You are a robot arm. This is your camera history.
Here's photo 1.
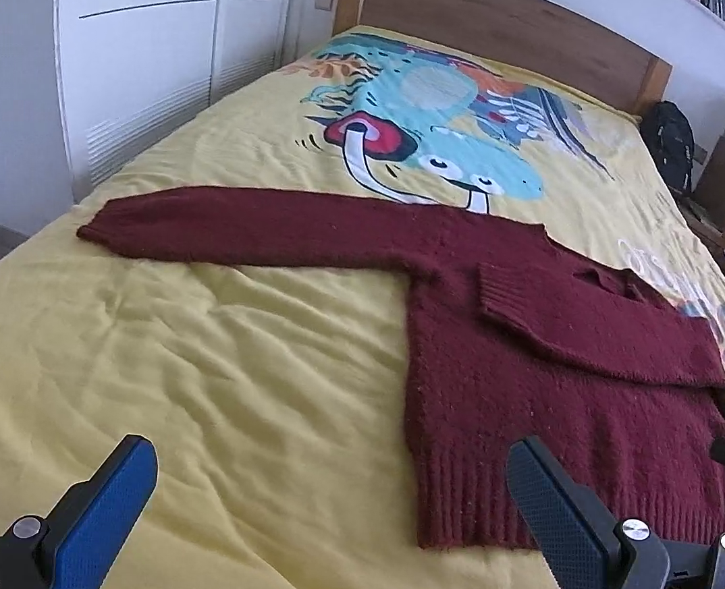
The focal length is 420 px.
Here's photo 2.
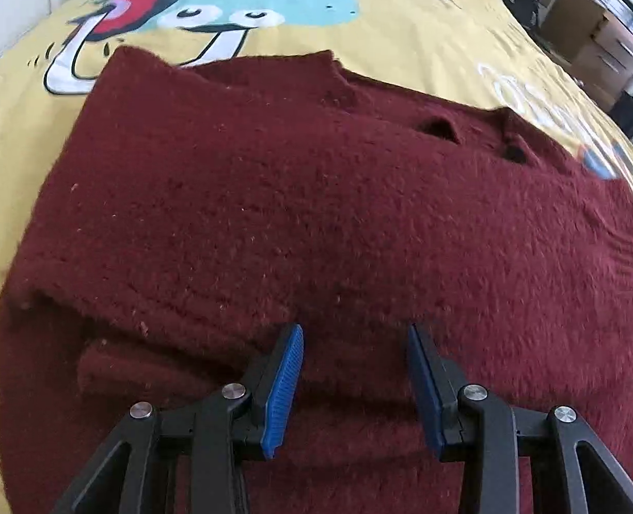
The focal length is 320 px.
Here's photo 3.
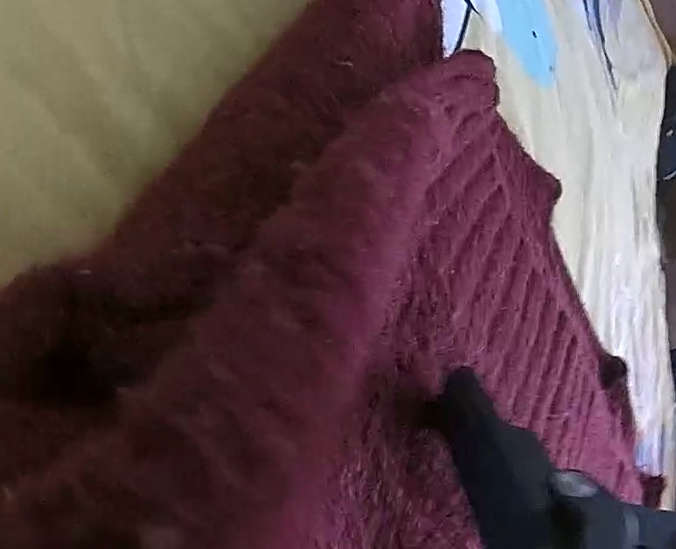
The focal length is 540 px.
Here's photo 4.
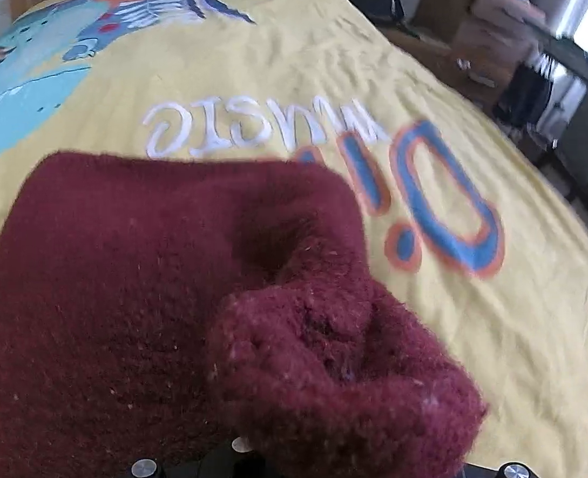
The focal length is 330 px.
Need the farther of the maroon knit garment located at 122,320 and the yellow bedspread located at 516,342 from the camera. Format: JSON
{"value": "yellow bedspread"}
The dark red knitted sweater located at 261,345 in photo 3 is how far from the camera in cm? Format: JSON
{"value_cm": 8.2}
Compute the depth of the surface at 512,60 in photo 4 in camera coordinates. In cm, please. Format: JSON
{"value_cm": 126.2}
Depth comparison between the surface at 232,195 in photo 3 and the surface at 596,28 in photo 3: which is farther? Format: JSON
{"value": "surface at 596,28 in photo 3"}
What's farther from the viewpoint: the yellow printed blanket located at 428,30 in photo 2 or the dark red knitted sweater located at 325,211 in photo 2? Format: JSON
{"value": "yellow printed blanket"}
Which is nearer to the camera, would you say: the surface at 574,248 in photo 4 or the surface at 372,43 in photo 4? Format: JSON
{"value": "surface at 574,248 in photo 4"}
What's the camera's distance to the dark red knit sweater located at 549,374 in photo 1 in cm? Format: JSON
{"value_cm": 38.6}
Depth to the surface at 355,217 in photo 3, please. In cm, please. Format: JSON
{"value_cm": 10.2}
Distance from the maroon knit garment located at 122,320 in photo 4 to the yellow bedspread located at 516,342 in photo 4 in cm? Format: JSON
{"value_cm": 24.7}
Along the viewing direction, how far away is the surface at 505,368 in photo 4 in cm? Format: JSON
{"value_cm": 17.2}
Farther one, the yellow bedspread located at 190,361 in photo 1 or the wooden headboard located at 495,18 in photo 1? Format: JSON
{"value": "wooden headboard"}
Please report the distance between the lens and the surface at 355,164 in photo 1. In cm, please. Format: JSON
{"value_cm": 65.2}
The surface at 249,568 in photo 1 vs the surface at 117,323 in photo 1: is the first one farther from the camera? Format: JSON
{"value": false}
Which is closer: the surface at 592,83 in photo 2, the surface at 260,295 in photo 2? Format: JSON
{"value": "surface at 260,295 in photo 2"}
